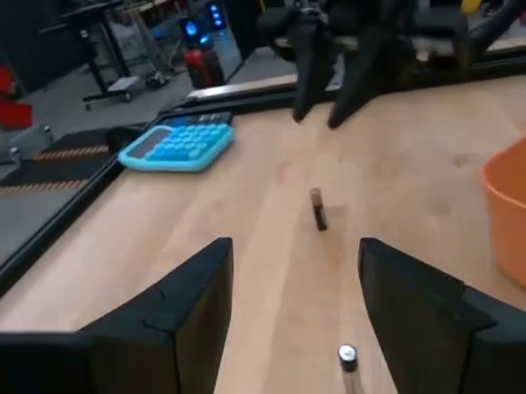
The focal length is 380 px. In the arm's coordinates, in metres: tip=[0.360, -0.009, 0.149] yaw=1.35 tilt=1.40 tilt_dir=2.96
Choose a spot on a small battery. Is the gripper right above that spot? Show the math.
Small battery: at (317, 202)
Going straight down, the gripper lands: below the image
Error right in the image ~ 0.006 m
Error up in the image ~ 0.208 m
Image right, in the arm's axes = (cos(yaw), sin(yaw)) = (cos(1.35), sin(1.35)) = (0.219, 0.976)
Image up, in the arm's axes = (-sin(yaw), cos(yaw)) = (-0.976, 0.219)
Move = error right * image right + error up * image up = 0.006 * (0.219, 0.976) + 0.208 * (-0.976, 0.219) = (-0.202, 0.051) m
New position = tip + move = (0.360, -0.009) + (-0.202, 0.051) = (0.158, 0.042) m
Distance to move = sqrt((-0.202)**2 + 0.051**2) = 0.208 m
Lined up (within 0.02 m)? 0.208 >= 0.02, so no
